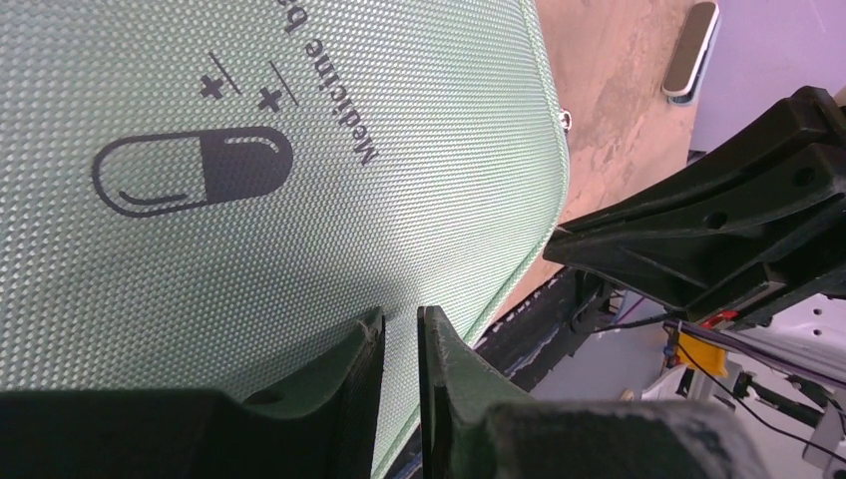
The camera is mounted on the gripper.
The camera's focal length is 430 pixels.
What distance separates the kit at pixel (379, 221) from the camera in millimetres? No need to be exact. Answer in a sentence.
Answer: The camera is separated from the kit at pixel (379, 221) by 136 millimetres.
What's the spacing between the jaw tips and the dark pill logo at pixel (194, 170) in millimetres? No need to be exact. Answer in a sentence.
Answer: The distance from the fingertips to the dark pill logo at pixel (194, 170) is 81 millimetres.
Which way, and how far, should the hand shift sideways to be centered on the kit at pixel (379, 221) in millimetres? No need to be exact. Answer in a sentence.
Answer: Compared with the fingertips, the kit at pixel (379, 221) sits off to the side by 8 millimetres to the left.
